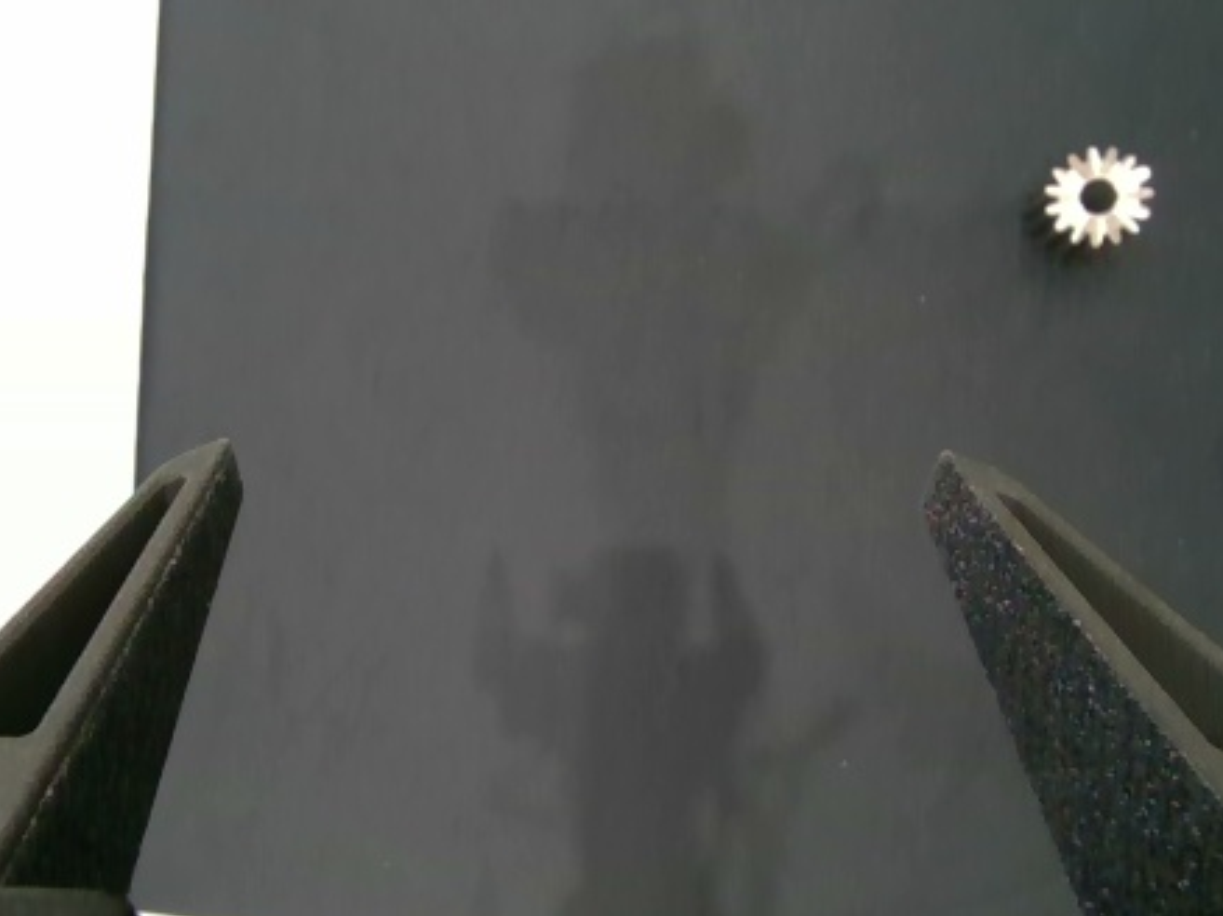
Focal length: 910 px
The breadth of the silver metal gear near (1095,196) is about 4.1 cm.
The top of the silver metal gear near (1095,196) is 2.6 cm above the table.
